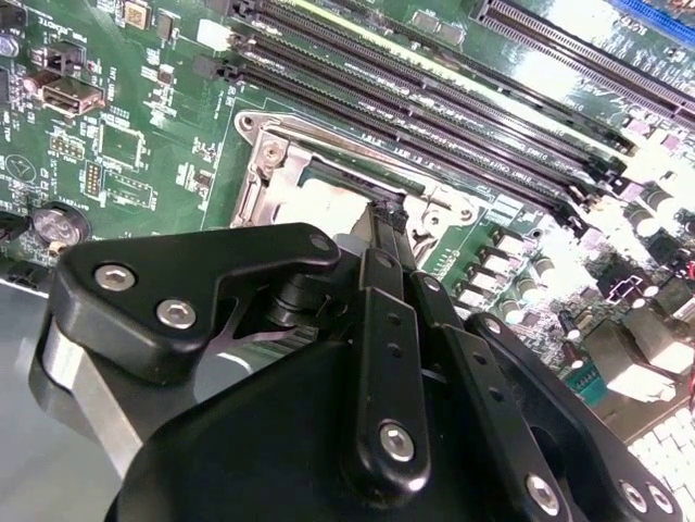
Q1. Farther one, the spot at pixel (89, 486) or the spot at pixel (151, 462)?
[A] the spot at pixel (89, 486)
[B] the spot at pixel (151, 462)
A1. A

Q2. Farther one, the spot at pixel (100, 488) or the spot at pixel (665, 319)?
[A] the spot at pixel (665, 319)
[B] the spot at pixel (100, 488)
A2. A

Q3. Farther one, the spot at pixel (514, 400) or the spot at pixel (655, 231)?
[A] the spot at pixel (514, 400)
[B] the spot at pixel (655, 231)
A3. B

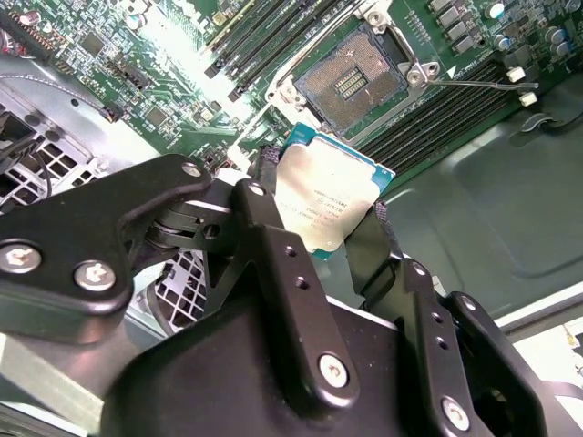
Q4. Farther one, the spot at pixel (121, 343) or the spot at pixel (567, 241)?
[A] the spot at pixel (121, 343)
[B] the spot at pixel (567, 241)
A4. B

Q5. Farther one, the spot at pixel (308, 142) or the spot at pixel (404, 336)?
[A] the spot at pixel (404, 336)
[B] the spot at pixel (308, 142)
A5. B

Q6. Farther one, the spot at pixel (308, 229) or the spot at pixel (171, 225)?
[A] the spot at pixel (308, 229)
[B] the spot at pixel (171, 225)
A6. A

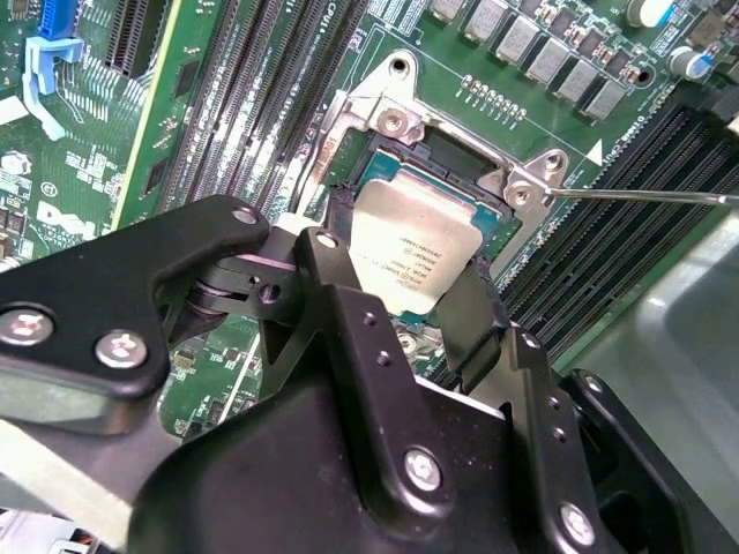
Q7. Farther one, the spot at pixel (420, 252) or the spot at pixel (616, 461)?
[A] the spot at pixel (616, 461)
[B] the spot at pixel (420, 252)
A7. B

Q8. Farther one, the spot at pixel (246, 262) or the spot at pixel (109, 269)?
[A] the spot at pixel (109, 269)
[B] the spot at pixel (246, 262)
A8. B

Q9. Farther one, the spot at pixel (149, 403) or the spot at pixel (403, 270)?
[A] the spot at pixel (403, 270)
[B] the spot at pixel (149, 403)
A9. A

